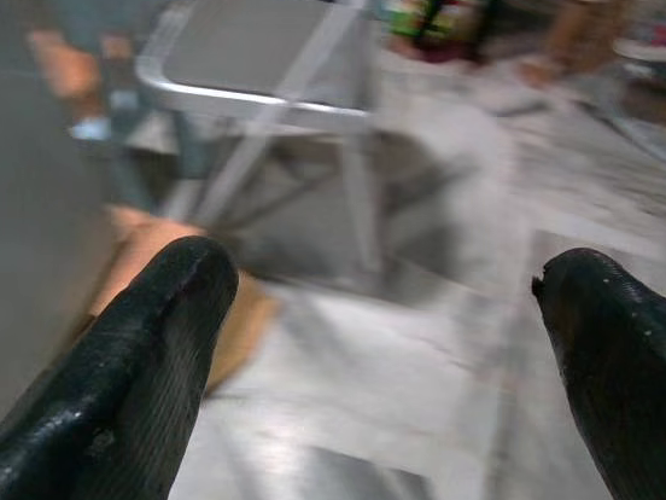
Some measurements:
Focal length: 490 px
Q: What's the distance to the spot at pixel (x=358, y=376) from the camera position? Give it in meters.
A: 0.890 meters
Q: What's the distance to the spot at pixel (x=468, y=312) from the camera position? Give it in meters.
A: 0.987 meters
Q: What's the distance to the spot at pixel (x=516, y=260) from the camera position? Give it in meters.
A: 1.084 meters
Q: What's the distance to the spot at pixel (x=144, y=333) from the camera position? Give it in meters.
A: 0.066 meters
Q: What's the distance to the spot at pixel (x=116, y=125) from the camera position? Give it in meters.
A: 0.869 meters
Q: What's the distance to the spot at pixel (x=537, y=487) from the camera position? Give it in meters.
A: 0.802 meters
